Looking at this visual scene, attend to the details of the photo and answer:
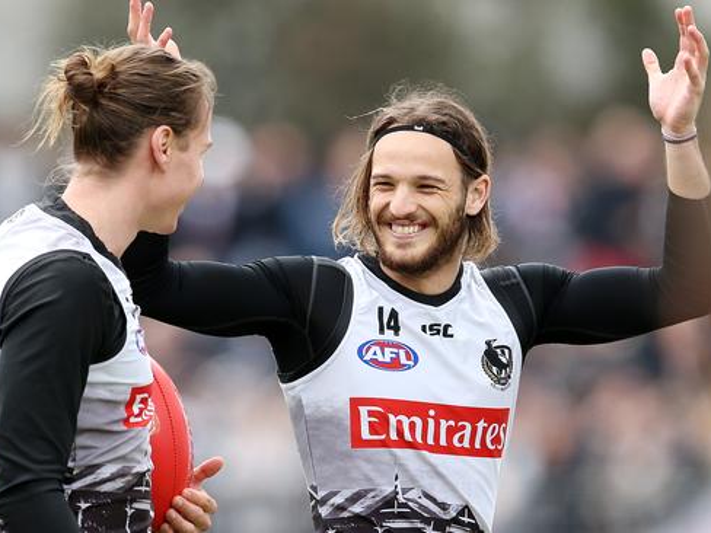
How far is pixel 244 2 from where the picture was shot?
39.6 metres

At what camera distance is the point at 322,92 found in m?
37.5

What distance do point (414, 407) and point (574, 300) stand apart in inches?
29.8

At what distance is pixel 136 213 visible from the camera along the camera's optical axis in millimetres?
8279

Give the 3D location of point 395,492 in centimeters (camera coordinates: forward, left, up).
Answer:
(951, -11, -64)

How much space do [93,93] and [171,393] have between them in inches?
51.8

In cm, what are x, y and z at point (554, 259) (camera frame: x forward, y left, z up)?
(2277, -134, 4)

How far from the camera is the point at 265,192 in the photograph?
23888mm

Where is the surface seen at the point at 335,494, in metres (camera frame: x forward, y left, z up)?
(9.60, 0.06, -0.65)

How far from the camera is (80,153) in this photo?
822 centimetres

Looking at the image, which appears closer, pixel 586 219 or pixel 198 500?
pixel 198 500

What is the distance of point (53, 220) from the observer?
8.02 metres

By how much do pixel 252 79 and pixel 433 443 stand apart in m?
25.6

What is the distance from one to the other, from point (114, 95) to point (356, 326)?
184cm

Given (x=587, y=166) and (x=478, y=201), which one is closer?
(x=478, y=201)

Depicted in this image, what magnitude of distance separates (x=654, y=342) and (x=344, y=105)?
702 inches

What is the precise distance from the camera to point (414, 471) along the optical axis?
9.56m

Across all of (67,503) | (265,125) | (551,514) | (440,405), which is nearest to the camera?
(67,503)

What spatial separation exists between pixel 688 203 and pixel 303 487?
32.7 feet

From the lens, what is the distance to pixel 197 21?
39.2 meters

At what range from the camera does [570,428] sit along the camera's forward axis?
19.6 m

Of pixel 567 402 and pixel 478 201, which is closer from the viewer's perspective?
pixel 478 201

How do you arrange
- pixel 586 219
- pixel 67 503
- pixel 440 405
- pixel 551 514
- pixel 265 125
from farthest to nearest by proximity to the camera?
1. pixel 265 125
2. pixel 586 219
3. pixel 551 514
4. pixel 440 405
5. pixel 67 503
